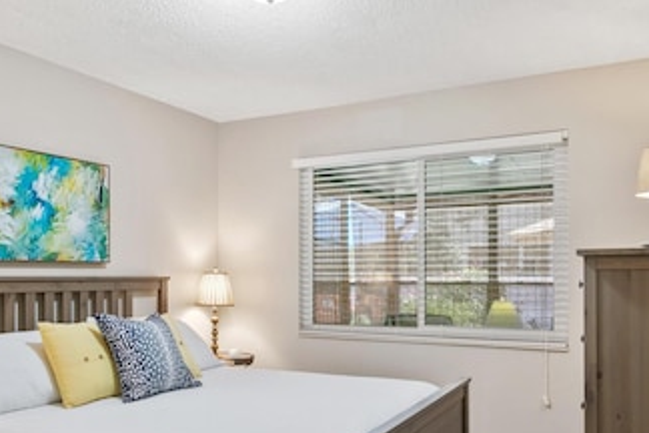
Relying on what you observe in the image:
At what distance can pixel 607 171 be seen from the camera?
397 cm

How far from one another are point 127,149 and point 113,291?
37.9 inches

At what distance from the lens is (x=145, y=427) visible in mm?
2321

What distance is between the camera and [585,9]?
10.5 feet

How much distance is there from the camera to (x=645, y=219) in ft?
12.7

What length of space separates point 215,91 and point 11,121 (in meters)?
1.37

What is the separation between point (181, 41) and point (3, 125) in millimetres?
1059

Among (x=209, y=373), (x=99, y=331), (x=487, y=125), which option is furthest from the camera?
(x=487, y=125)

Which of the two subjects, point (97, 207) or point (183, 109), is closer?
point (97, 207)

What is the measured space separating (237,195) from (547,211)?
7.48 ft

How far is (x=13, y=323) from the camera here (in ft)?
10.7

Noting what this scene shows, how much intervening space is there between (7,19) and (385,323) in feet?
9.82

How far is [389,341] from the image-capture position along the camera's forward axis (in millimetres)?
4488

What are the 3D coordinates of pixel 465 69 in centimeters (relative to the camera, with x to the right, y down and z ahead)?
(82, -86, 402)

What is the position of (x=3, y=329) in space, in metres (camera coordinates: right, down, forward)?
(-1.70, 0.60, 3.22)

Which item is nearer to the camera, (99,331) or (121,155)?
(99,331)

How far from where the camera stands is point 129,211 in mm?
4224

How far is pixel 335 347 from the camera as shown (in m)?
4.65

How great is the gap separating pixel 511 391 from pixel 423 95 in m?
2.02

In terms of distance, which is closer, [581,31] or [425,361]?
[581,31]

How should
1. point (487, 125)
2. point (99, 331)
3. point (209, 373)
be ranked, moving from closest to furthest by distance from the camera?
point (99, 331)
point (209, 373)
point (487, 125)

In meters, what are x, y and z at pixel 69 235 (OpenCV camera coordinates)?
(-1.51, 0.12, 3.70)

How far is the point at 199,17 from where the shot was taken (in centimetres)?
312
